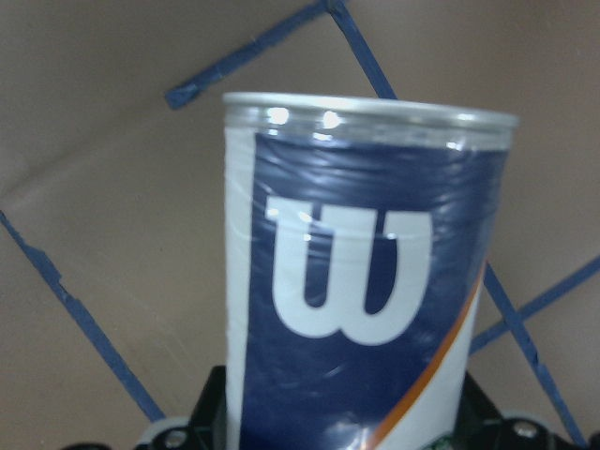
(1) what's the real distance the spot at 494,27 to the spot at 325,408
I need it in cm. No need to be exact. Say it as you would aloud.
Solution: twenty-seven centimetres
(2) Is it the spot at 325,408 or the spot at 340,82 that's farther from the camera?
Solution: the spot at 340,82
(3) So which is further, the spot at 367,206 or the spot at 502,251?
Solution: the spot at 502,251
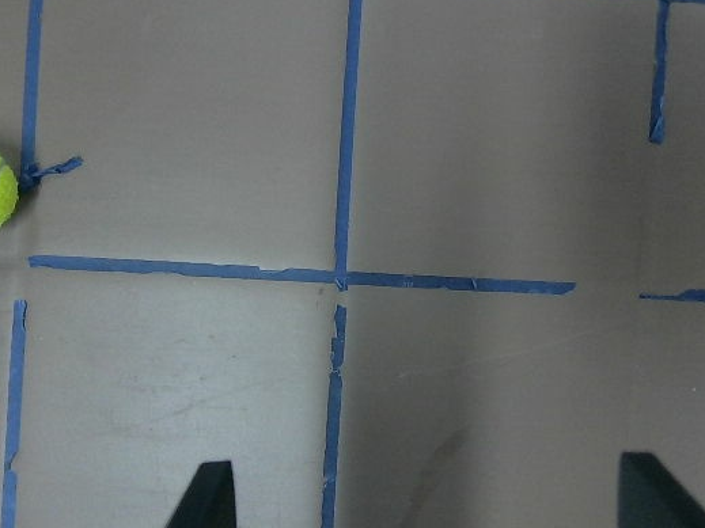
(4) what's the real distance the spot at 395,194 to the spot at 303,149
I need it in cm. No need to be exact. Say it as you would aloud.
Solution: eight centimetres
